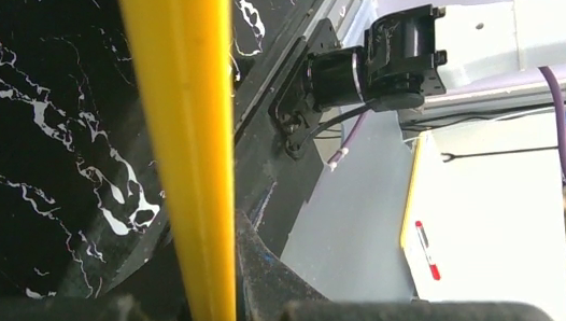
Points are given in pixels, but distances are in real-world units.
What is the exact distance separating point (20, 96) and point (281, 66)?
0.299 meters

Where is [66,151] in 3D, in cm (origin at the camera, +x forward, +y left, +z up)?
(26.1, 12.8, 0.5)

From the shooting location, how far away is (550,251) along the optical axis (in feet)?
8.441

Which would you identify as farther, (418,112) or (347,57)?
(418,112)

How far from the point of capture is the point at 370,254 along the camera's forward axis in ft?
2.209

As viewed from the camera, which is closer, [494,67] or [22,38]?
[22,38]

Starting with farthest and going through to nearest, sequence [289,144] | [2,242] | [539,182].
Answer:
1. [539,182]
2. [289,144]
3. [2,242]

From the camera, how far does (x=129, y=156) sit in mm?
304

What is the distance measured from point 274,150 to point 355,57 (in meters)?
0.129

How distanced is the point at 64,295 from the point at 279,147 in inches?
10.57

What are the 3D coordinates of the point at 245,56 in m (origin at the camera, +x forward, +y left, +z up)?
(0.440, 0.036, 0.098)

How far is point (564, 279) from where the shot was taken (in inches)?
95.62

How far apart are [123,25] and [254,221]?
206mm

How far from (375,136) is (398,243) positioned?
190 millimetres

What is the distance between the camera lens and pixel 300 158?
50.7 centimetres

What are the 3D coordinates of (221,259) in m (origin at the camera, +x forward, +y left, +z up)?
(0.066, 0.009, -0.014)

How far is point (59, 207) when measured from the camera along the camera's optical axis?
255 millimetres

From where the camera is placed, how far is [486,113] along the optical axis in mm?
796

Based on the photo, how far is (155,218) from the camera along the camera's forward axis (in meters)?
0.322

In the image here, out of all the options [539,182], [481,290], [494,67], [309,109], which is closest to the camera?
[494,67]

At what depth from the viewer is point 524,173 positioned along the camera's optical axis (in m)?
3.046

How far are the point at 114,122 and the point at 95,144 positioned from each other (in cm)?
2.2

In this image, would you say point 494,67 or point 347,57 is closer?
point 494,67
